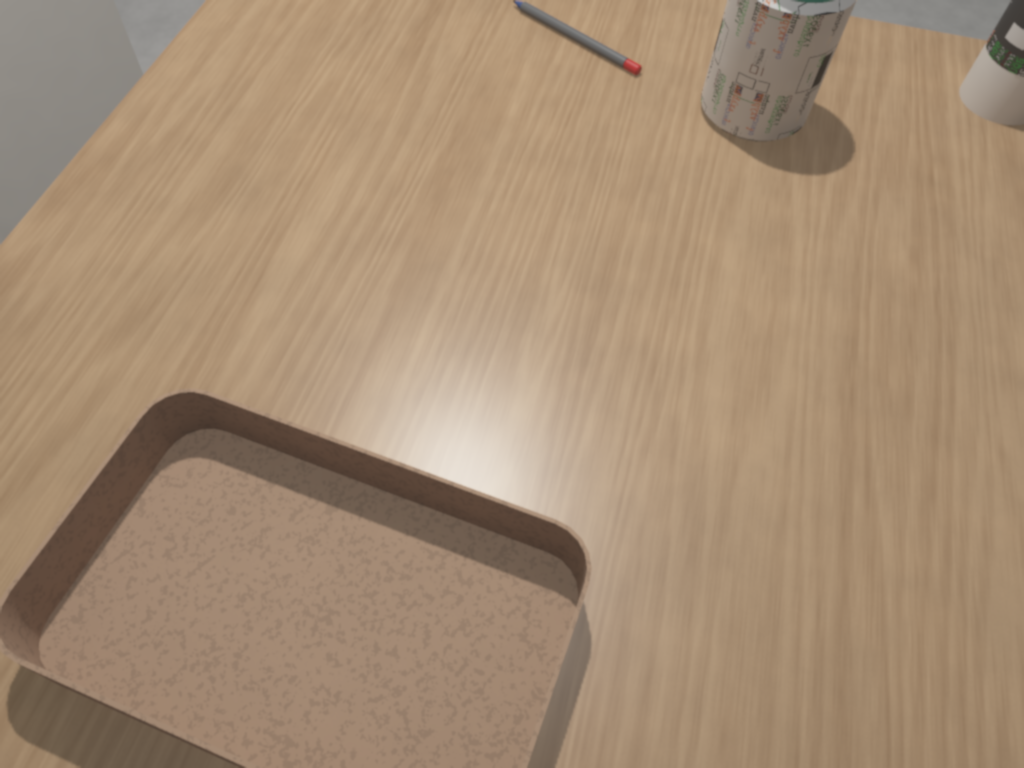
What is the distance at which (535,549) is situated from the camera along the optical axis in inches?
16.05

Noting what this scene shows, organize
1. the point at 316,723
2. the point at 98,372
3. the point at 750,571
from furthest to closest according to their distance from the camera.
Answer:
the point at 98,372
the point at 750,571
the point at 316,723

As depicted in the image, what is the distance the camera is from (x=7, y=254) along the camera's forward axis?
0.505m

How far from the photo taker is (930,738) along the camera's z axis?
36.8 cm

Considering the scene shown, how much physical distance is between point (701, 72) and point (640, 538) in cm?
40.2

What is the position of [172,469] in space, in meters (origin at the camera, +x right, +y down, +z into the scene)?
(-0.181, 0.045, 0.424)

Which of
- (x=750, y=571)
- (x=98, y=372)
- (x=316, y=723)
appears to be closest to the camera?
(x=316, y=723)

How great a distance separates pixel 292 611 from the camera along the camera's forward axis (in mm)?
386

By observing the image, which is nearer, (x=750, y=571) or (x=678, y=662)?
(x=678, y=662)

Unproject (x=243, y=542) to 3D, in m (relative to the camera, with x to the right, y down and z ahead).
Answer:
(-0.136, 0.080, 0.404)

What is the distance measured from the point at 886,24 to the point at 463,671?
2.087 feet

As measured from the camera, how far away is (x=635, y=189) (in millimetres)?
558

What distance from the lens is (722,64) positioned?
55.9cm

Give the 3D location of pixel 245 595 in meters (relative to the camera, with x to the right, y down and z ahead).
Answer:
(-0.130, 0.103, 0.389)

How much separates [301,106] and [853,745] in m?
0.537

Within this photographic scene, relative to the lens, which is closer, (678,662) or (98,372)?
(678,662)

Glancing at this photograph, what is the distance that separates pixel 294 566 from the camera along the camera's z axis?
0.398 metres

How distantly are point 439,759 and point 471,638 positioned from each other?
5.4 cm

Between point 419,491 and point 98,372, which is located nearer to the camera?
point 419,491

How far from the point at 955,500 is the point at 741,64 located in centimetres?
31.3

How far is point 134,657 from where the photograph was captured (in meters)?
0.371

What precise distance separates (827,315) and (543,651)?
0.916ft

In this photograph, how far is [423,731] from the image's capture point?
359mm
